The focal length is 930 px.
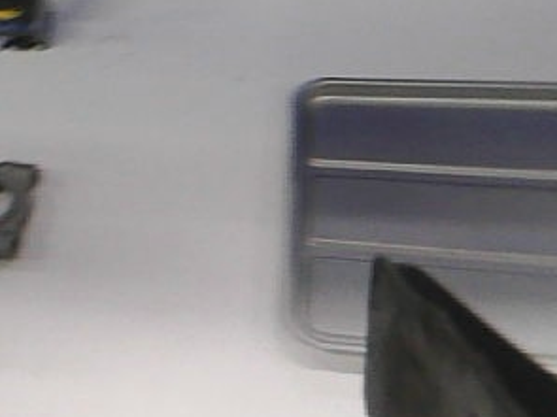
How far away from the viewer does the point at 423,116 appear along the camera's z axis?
0.47m

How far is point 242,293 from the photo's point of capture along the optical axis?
0.43 m

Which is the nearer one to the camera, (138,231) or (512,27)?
(138,231)

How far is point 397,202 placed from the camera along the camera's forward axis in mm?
446

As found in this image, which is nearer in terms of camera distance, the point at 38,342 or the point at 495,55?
the point at 38,342

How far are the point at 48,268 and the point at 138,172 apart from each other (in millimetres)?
66

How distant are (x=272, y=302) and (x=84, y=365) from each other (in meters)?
0.09

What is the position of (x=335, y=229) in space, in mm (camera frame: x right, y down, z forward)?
(26, 9, 441)

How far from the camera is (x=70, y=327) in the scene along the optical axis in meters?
0.42

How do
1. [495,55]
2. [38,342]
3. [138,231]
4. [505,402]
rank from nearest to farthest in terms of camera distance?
[505,402] < [38,342] < [138,231] < [495,55]

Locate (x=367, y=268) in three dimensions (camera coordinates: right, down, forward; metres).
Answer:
(0.038, 0.026, 0.430)

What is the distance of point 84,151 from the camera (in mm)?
473

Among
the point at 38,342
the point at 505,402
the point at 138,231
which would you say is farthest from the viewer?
the point at 138,231

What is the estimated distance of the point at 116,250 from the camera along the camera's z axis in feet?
1.45

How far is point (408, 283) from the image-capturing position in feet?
0.36

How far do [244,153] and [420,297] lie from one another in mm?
364

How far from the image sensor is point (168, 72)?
0.50 m

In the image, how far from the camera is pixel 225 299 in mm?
428

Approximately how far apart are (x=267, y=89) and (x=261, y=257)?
0.10 meters

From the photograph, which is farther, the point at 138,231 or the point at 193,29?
the point at 193,29

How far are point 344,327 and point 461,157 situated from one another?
0.10 m

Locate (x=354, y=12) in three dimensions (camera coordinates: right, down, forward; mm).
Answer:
(42, -107, 513)

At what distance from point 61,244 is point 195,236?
0.214 feet
